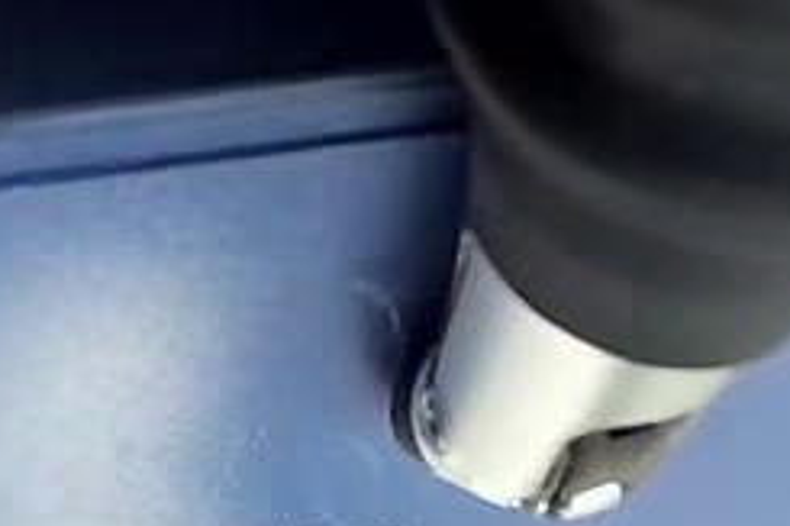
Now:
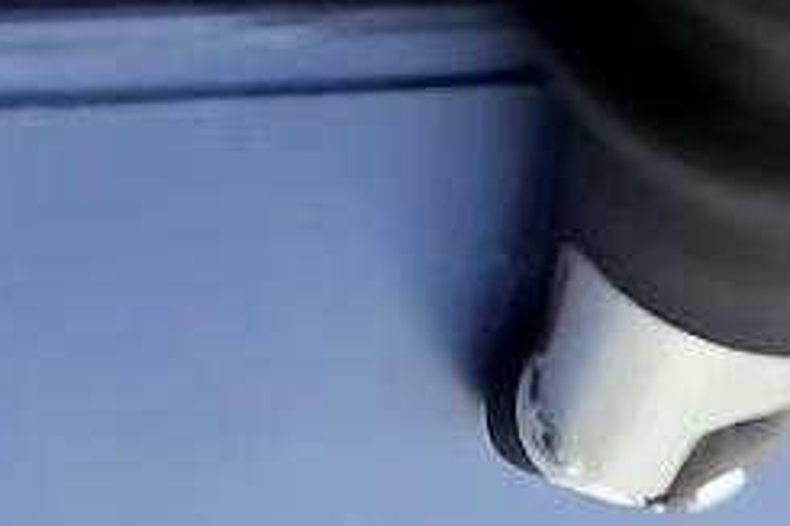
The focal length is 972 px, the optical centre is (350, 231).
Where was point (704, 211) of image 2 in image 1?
on the gripper
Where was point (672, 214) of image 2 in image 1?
on the gripper
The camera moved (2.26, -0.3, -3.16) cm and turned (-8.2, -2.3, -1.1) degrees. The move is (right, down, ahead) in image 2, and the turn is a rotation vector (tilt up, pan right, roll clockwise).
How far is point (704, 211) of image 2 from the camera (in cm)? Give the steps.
Same point in image 1: it moves with the camera, so can't triangulate
Depth by eye ~ 6.9 cm
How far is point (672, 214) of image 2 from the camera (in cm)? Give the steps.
Same point in image 1: it moves with the camera, so can't triangulate
Depth by eye ~ 7.1 cm
